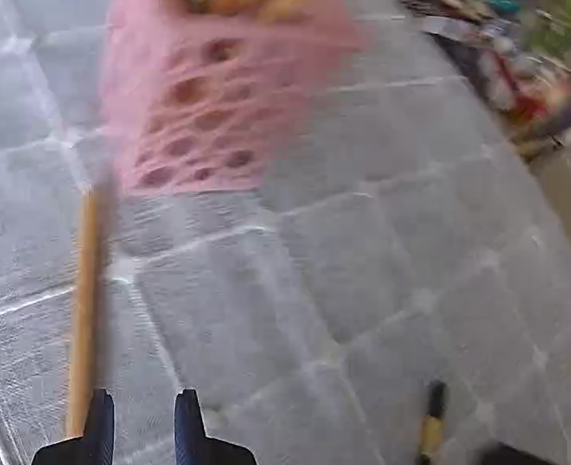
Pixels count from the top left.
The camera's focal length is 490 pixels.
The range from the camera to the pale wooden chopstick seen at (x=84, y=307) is 17.6cm.
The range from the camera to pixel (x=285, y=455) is 18.7cm.
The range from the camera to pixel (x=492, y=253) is 30.7cm.
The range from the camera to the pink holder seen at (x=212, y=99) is 16.7cm.
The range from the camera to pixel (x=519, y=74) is 53.7cm.
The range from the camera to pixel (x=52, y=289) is 17.3cm.
